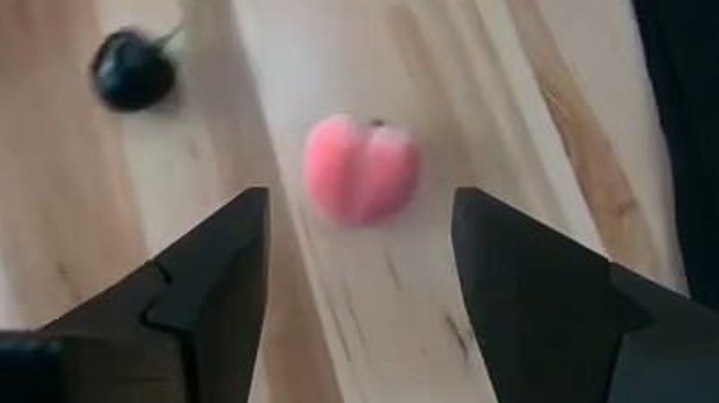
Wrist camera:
To reach the green stem at pixel (x=172, y=34), the small pink peach-shaped toy fruit at pixel (x=363, y=168) would have to move horizontally in the image, toward the left.
Looking at the image, the small pink peach-shaped toy fruit at pixel (x=363, y=168) is positioned relative to the green stem at pixel (x=172, y=34) in this vertical direction: down.
